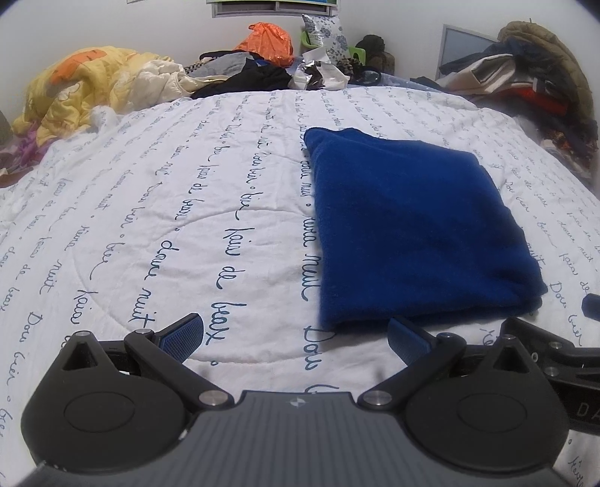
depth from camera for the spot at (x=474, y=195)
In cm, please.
23.9 cm

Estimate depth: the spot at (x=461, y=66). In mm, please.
1417 mm

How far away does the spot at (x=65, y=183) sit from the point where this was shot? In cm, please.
33.2 cm

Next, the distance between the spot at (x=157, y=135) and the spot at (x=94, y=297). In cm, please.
37.7 cm

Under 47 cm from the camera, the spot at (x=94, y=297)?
Yep

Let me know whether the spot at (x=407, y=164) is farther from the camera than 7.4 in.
Yep

